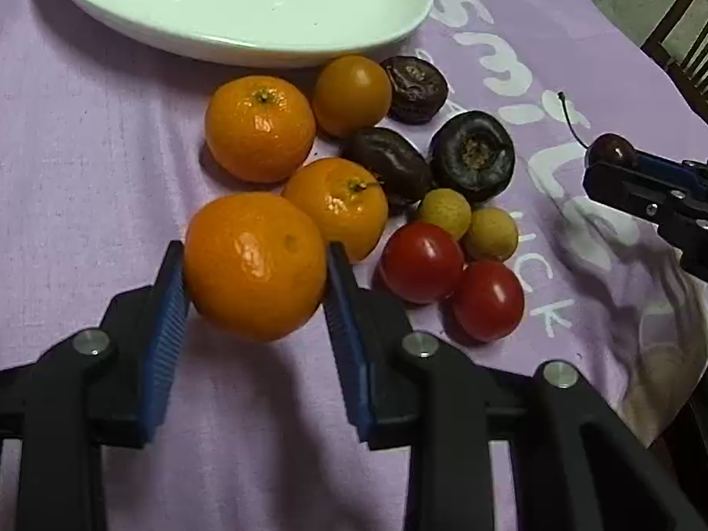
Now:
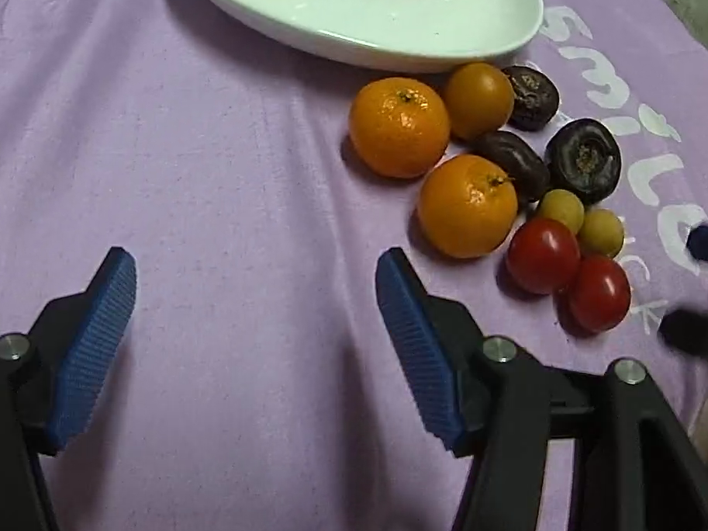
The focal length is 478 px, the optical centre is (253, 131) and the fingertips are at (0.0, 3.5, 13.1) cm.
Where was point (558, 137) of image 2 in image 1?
[443, 131]
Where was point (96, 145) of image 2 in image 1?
out of view
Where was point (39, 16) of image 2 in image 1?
out of view
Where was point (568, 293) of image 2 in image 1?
[453, 300]
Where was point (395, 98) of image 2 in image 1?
[251, 99]
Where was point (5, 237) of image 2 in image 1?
out of view
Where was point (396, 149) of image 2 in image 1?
[251, 154]
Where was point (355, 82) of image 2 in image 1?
[214, 82]
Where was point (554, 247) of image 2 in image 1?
[432, 254]
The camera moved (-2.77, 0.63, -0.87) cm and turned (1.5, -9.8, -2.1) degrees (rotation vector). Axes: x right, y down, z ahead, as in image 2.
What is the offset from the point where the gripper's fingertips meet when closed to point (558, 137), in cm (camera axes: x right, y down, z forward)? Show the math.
Same point in image 1: (443, 131)
Lens distortion: large, but it mostly cancels out here
Corrected for the turn = (443, 131) rotated by (-1.5, 9.8, 2.1) degrees = (545, 153)
Shift in y = 153 - 137 = 16 px
Pixels from centre = 153 - 131 = 22 px
Depth = (focal length × move down - pixels from centre × move ahead) / shift = (478 × 0.63 - 22 × (-0.87)) / 16 = (301.14 - (-19.14)) / 16 = 320.28 / 16 = 20.0 cm
Right of the camera ≈ 15.0 cm
Down from the camera ≈ 0.3 cm
From the fingertips = (right, down, depth) - fingertips = (15.0, 0.3, 20.0) - (0.0, 3.5, 13.1) = (15.0, -3.2, 6.9) cm
Between the fingers? no
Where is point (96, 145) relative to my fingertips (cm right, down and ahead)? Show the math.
Same point in image 1: out of view, so can't triangulate
Depth by eye ≈ 19.2 cm
Right of the camera ≈ -6.6 cm
Down from the camera ≈ 0.6 cm
From the fingertips = (right, down, depth) - fingertips = (-6.6, 0.6, 19.2) - (0.0, 3.5, 13.1) = (-6.6, -2.9, 6.1) cm
Between the fingers? no
